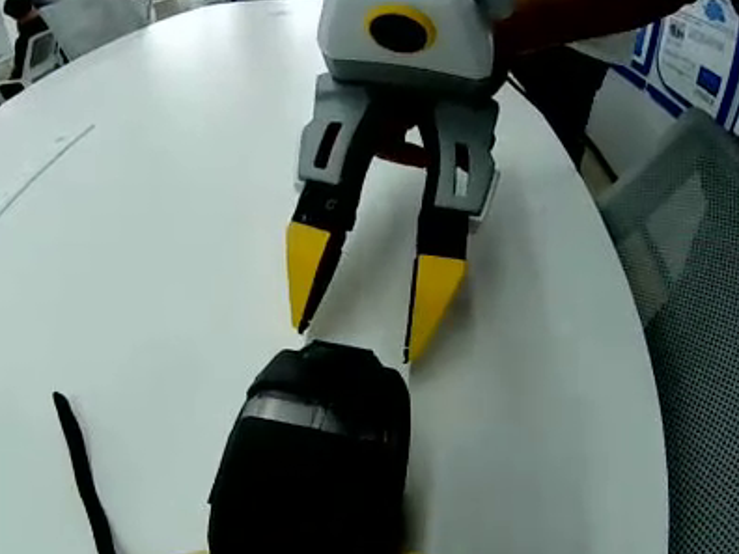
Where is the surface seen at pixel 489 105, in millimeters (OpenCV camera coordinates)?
(63, -91, 185)

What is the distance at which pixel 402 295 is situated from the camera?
22.7 centimetres

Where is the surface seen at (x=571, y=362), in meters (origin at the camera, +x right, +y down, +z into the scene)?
(0.121, 0.044, 0.208)

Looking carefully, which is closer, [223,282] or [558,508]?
[558,508]

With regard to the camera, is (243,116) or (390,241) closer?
(390,241)

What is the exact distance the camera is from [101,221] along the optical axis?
0.26 m

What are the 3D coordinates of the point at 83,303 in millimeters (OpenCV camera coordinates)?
(-181, 8, 204)

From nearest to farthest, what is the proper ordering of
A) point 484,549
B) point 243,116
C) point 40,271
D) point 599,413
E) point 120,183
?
point 484,549 → point 599,413 → point 40,271 → point 120,183 → point 243,116

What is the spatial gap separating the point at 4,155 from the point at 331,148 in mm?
559

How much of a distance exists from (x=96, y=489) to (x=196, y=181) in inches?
9.59

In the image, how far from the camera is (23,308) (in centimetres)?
19.7

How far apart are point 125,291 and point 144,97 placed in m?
0.40

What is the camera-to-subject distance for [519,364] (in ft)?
0.67

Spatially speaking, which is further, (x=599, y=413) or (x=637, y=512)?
(x=599, y=413)

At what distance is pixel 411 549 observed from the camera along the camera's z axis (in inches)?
5.26

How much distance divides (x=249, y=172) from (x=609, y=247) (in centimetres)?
30.5

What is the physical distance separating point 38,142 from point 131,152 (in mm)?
233

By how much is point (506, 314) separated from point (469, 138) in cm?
10.4

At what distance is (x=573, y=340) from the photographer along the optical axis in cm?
22.0

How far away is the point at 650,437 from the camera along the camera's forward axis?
0.18m

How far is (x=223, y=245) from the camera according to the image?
9.65 inches

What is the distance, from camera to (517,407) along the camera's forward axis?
0.18 metres

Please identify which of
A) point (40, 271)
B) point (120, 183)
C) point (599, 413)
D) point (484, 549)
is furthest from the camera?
point (120, 183)
